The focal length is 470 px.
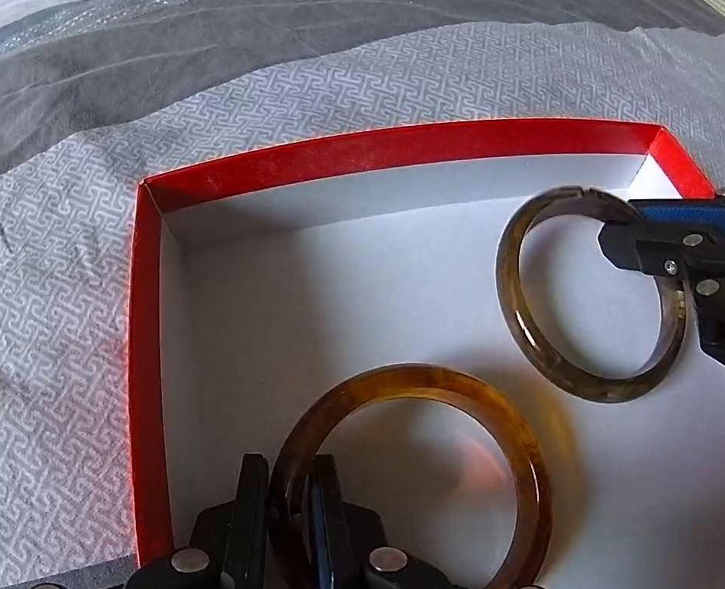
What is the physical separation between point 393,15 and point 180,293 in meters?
0.215

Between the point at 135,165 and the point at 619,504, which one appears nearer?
the point at 619,504

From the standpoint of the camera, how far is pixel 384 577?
68 mm

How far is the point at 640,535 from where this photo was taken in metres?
0.113

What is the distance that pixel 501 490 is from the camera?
119 mm

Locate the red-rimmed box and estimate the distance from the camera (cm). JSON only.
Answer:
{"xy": [352, 145], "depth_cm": 14.0}

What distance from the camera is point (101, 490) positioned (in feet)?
0.352

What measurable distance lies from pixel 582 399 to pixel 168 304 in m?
0.128

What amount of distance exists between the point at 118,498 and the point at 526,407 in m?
0.121

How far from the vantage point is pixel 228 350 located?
5.24 inches

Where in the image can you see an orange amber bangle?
(523,477)

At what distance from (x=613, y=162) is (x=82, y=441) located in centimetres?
21.8

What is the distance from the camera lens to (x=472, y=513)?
11.6 cm

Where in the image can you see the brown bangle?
(542, 354)

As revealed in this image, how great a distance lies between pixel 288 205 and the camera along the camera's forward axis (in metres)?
0.149

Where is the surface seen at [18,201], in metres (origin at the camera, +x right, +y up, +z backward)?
(-0.146, 0.045, -0.162)

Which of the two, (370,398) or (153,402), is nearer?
(153,402)

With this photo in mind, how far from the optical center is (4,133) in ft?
0.619

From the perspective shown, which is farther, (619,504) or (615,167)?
(615,167)

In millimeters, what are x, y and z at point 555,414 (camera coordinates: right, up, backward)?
(60, -35, -132)
